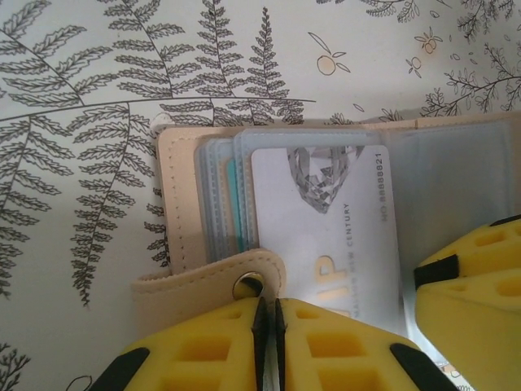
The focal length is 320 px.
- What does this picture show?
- Yellow gripper fingers are positioned over an open beige card holder with clear sleeves and a white card, lying on a surface printed with fern and plant drawings.
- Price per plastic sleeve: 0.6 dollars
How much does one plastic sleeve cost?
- 0.6 dollars
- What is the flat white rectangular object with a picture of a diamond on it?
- A VIP card
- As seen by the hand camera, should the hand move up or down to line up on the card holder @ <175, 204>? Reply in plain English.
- Up from the camera's view.
